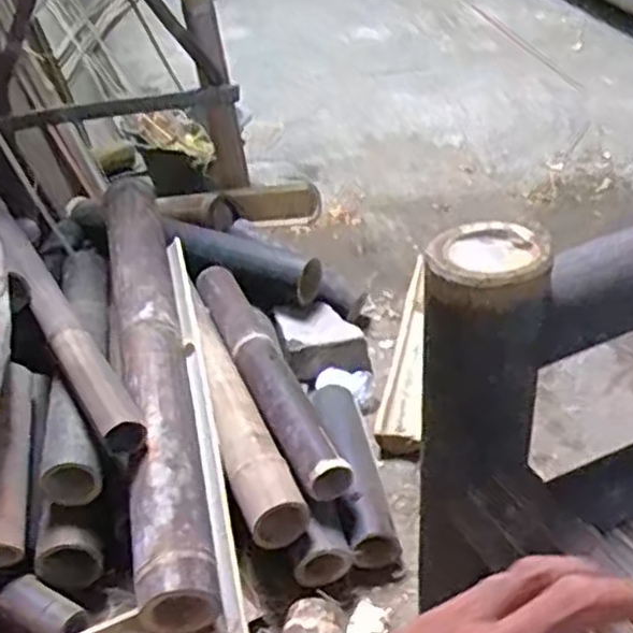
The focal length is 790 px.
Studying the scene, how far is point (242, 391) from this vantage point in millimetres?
972

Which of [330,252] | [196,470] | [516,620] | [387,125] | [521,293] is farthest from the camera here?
[387,125]

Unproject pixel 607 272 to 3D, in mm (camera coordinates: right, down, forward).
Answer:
(185, -27, 520)

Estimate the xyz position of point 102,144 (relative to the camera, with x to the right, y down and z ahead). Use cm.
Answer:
(-44.4, -35.4, 166.0)

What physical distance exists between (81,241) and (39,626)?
0.650m

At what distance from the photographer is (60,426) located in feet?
2.938

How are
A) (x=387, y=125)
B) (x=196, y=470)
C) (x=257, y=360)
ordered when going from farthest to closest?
(x=387, y=125)
(x=257, y=360)
(x=196, y=470)

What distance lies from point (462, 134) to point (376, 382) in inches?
35.48

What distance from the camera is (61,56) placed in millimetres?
2516

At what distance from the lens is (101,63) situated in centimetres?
243.2

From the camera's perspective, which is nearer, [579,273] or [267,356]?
[579,273]

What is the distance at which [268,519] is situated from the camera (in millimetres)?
823

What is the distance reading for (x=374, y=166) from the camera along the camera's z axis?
1.778m

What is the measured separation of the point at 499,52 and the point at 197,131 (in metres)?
1.054

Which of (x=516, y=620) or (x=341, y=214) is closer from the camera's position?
(x=516, y=620)

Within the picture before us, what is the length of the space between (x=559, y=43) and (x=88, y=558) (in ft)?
6.539

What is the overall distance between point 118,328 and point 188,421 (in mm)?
211

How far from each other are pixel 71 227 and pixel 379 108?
3.153 feet

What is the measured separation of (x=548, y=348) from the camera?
50.6 centimetres

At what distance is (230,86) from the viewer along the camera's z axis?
1326 mm

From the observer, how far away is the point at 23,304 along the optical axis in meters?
1.019

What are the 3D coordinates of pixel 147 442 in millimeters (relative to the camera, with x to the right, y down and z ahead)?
(-186, 139, 856)

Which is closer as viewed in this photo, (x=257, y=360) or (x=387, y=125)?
(x=257, y=360)
